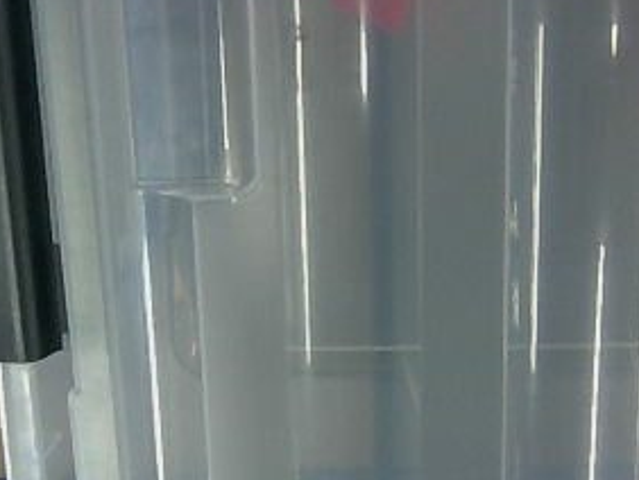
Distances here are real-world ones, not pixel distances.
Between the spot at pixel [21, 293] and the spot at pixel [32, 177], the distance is 0.03 metres.
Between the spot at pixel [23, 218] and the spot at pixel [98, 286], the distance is 0.03 metres.
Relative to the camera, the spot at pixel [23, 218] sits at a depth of 0.27 metres.
